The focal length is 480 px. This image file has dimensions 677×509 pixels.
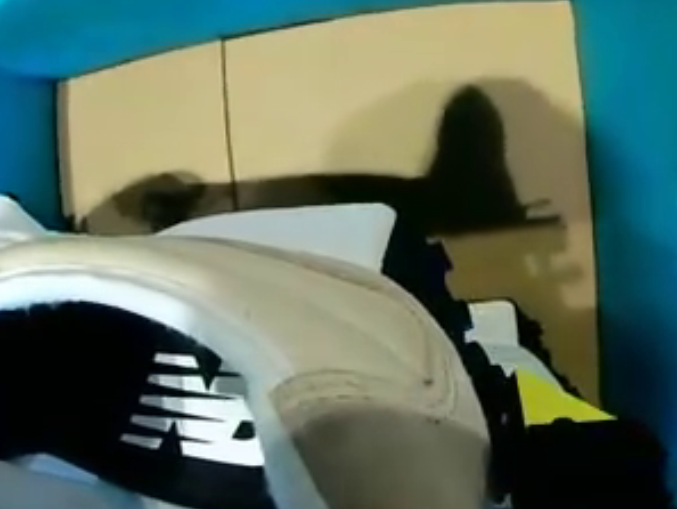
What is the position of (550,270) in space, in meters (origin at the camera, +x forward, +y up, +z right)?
(0.260, -0.011, 0.122)

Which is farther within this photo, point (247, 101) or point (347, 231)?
point (247, 101)

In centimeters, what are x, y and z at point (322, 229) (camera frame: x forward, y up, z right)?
(13.1, 0.7, -0.4)

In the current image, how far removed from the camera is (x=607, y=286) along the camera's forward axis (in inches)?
9.43

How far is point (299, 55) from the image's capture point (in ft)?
0.86

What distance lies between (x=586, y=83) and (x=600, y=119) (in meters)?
0.03

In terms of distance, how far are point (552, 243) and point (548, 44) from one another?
11.7cm

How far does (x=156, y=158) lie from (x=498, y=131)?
0.693 ft

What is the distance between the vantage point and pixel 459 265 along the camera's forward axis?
26.9 centimetres

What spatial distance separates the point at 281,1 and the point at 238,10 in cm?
2.5

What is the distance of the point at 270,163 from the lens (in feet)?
0.91

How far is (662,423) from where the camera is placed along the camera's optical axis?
0.600 feet

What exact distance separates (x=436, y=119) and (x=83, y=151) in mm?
241

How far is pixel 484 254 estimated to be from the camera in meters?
0.27

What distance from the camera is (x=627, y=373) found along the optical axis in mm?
222

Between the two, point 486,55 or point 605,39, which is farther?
point 486,55

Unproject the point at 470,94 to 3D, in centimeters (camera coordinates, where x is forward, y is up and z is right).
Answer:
(25.0, 8.9, 7.2)

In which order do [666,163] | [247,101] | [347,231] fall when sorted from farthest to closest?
[247,101] → [666,163] → [347,231]

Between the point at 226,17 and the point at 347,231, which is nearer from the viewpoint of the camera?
the point at 347,231

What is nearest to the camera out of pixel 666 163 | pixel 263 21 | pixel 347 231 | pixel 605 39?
pixel 347 231

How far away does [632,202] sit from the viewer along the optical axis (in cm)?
19.4

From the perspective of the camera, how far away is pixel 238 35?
268mm

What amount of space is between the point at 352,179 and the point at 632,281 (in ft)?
0.53
